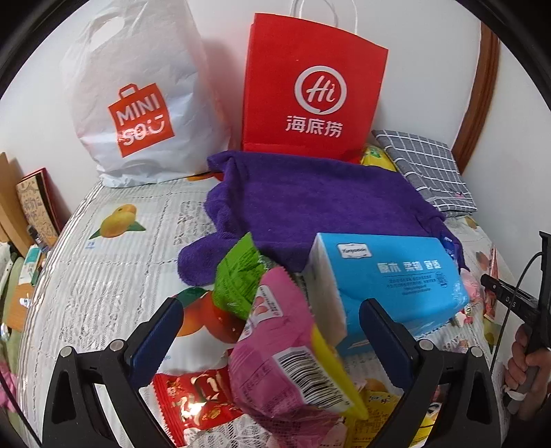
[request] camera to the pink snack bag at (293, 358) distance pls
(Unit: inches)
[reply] 3.1 inches
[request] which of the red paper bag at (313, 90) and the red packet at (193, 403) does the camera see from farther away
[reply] the red paper bag
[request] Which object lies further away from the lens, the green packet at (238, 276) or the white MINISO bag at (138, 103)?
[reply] the white MINISO bag
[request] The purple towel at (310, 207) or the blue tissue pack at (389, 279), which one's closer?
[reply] the blue tissue pack
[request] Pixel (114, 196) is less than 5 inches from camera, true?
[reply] no
